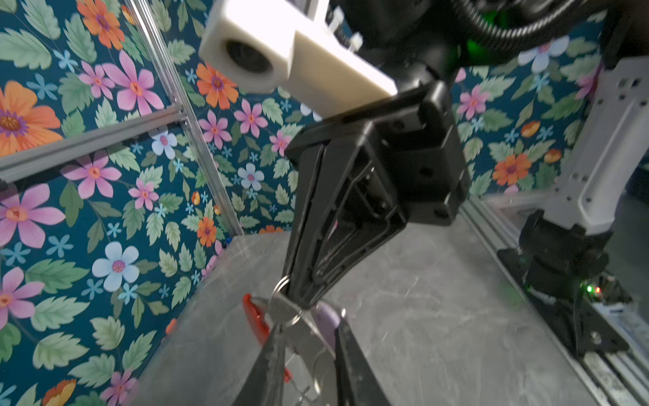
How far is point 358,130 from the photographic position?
4.46 inches

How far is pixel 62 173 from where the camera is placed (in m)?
0.385

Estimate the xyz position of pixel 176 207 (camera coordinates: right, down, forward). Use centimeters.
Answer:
(-36.0, 0.4, 60.8)

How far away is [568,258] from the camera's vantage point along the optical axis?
1.068ft

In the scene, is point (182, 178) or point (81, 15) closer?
point (81, 15)

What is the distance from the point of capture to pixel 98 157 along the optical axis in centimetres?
43.9

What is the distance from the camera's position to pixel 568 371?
1.034 ft

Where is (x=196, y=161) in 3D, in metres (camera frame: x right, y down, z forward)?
(-0.351, -0.125, 0.696)

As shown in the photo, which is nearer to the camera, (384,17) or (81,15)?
(384,17)

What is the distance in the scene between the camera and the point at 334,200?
0.357 feet

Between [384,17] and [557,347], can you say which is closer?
[384,17]

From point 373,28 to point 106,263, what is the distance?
1.839 feet

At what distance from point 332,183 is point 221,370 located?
462 millimetres

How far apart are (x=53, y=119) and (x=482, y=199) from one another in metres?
0.969

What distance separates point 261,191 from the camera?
75.8 centimetres

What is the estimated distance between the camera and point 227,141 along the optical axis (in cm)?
68.7

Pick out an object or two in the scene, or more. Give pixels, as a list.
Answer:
- lavender tag (328, 320)

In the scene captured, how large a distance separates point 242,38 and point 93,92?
1.813 feet
